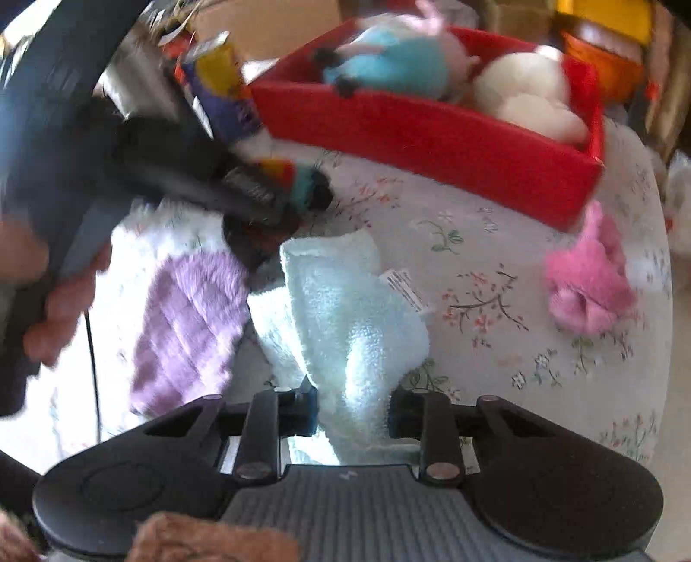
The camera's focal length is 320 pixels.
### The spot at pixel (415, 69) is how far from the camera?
169mm

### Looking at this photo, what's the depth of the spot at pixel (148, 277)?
240mm

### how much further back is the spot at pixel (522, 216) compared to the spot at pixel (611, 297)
76mm

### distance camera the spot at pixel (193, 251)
240mm

